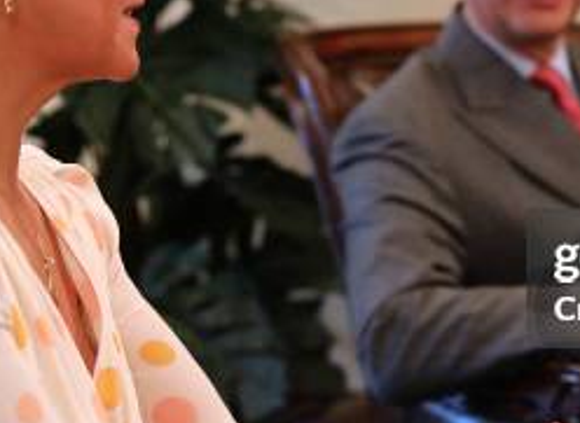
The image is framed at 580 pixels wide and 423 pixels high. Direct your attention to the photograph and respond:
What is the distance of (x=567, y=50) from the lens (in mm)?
3199

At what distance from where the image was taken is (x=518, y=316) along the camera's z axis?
2612 millimetres

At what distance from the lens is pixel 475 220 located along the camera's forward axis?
9.43 feet

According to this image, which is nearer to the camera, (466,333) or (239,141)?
(466,333)

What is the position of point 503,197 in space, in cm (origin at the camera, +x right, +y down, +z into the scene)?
(33, -2, 288)

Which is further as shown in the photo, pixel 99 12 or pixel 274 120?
pixel 274 120

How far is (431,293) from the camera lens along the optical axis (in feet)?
8.88

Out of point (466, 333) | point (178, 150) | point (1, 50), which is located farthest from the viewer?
point (178, 150)

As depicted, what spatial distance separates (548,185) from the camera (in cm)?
293

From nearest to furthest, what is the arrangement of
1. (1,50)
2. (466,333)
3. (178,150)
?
(1,50) → (466,333) → (178,150)

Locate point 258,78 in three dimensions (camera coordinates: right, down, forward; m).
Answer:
(-0.06, -0.25, 3.64)

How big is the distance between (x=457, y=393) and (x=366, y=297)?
0.65 feet

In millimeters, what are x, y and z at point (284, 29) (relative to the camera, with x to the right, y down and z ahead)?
(-12, -359, 3737)

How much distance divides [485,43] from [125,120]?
759mm

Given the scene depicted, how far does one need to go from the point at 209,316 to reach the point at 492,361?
3.58ft

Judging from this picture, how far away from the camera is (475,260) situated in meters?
2.87

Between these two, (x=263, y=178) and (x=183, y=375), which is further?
(x=263, y=178)

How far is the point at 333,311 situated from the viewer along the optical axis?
4145 mm

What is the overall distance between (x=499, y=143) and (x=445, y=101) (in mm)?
112

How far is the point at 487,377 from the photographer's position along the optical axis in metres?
2.64

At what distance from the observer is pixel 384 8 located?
409 centimetres

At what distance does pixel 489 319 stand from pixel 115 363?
103 centimetres

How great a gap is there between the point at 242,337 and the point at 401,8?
0.88 metres
